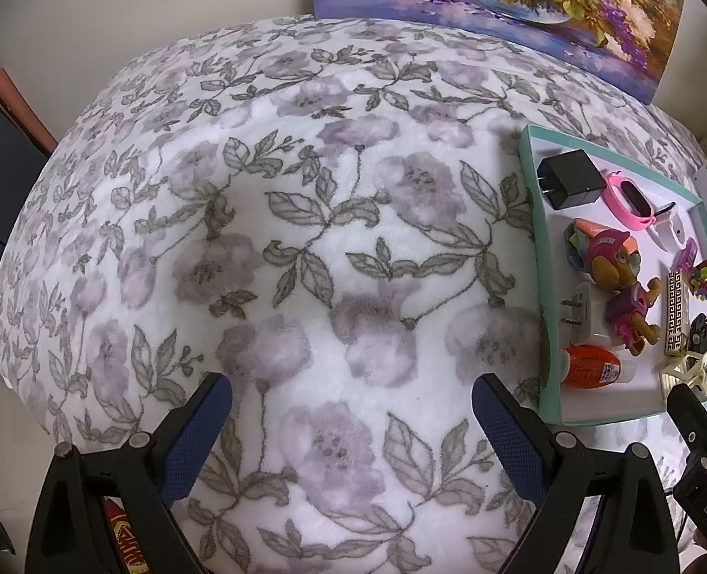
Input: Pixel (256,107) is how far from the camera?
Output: 26.1cm
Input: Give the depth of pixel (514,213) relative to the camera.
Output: 21.0cm
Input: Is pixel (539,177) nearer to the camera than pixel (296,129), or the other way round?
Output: pixel (539,177)
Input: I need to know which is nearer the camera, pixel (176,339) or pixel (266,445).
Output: pixel (266,445)
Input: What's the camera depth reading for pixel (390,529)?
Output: 14.6cm
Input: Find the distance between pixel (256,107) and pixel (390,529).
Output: 37.4cm
